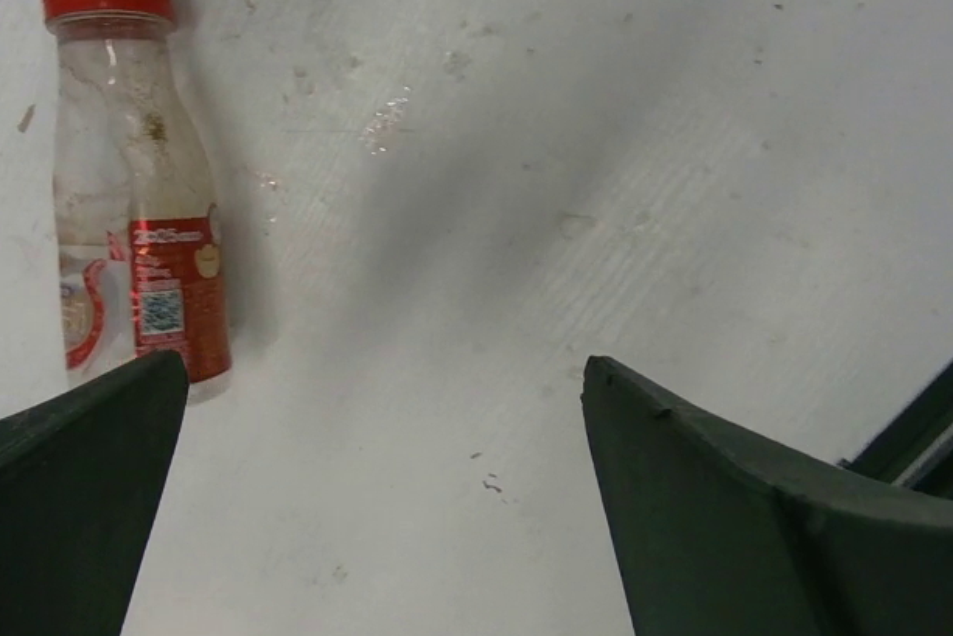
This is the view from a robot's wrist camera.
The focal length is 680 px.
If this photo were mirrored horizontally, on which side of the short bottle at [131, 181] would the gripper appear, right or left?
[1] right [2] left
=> 2
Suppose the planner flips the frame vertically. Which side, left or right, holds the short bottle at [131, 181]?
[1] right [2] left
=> 2
